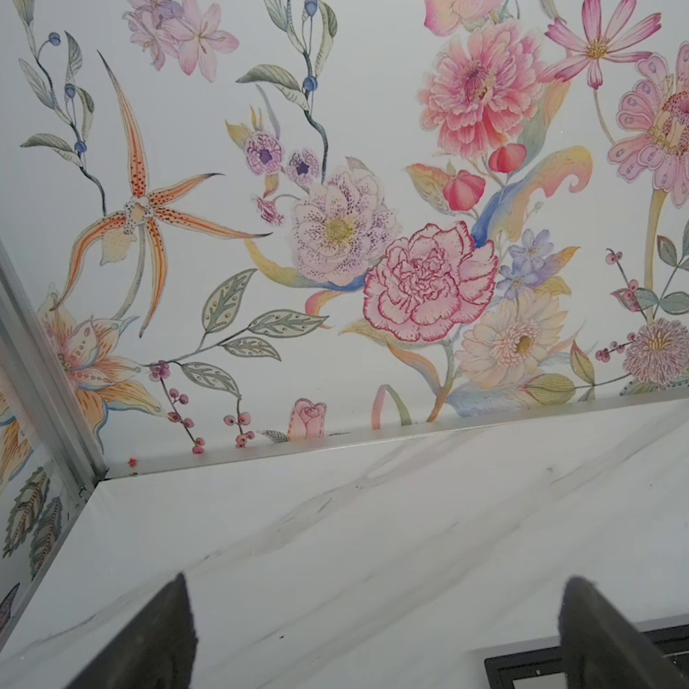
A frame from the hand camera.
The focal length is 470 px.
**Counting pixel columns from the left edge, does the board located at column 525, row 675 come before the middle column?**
No

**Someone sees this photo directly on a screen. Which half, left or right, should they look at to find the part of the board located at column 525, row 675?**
Right

